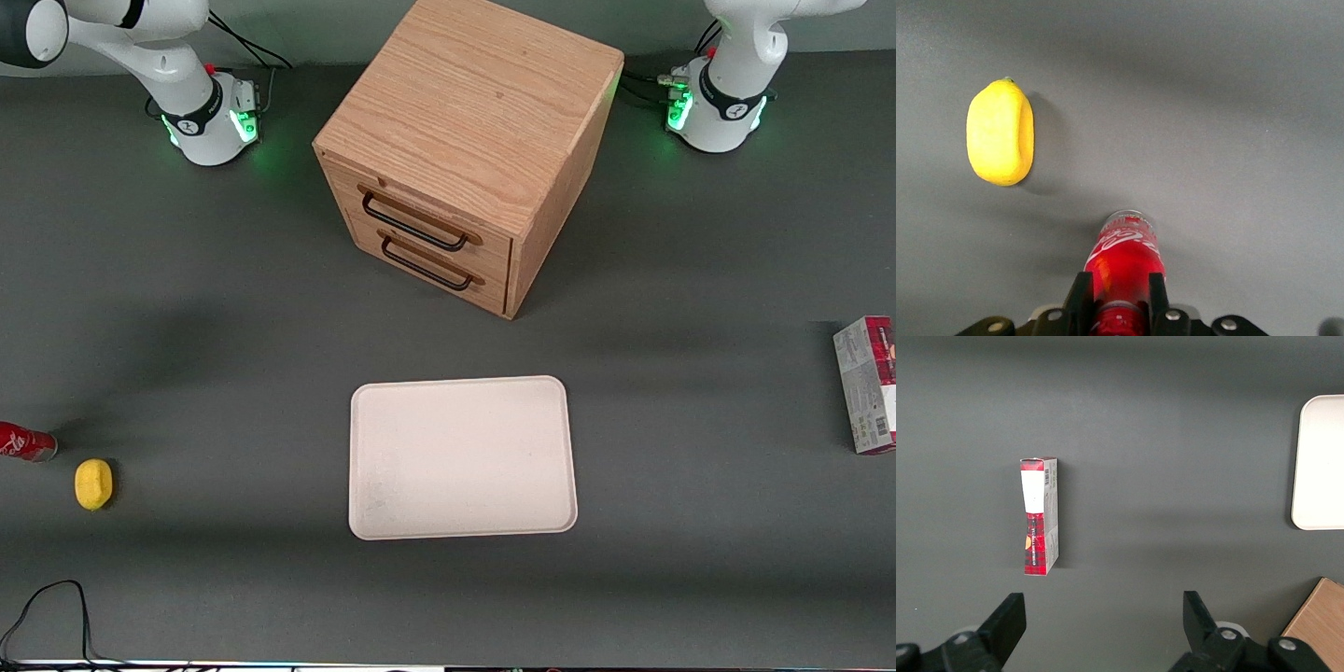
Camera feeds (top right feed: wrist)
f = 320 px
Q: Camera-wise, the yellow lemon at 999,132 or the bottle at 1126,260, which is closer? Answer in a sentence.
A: Looking at the yellow lemon at 999,132 and the bottle at 1126,260, the camera sits closer to the bottle.
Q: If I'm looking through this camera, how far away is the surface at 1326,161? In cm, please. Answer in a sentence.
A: The surface at 1326,161 appears at a camera distance of 30.0 cm.
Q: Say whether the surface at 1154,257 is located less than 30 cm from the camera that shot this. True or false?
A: true
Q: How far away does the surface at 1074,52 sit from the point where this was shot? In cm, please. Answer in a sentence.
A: From the viewpoint of this photo, the surface at 1074,52 is 29.6 cm away.
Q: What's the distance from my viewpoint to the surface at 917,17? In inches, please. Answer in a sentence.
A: The surface at 917,17 is at a depth of 11.6 in.
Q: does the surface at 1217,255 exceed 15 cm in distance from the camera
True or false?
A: true
